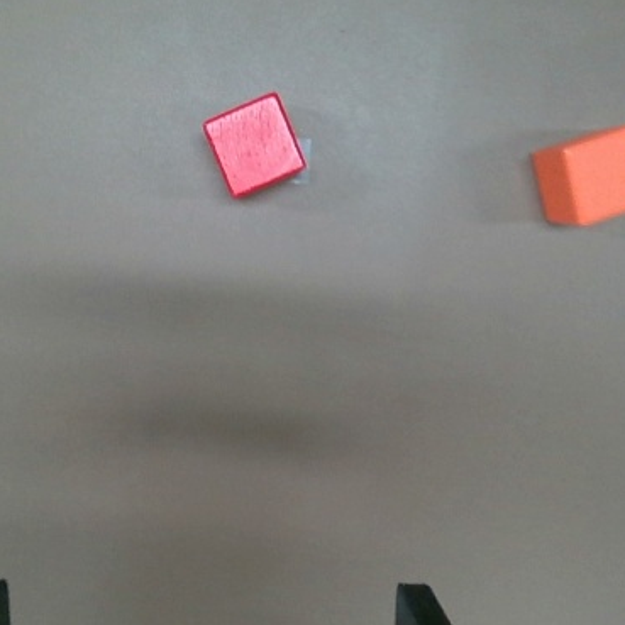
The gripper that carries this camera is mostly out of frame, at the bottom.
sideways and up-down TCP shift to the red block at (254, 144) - right 1.5 cm, then up 16.4 cm
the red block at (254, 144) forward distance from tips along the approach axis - 24.6 cm
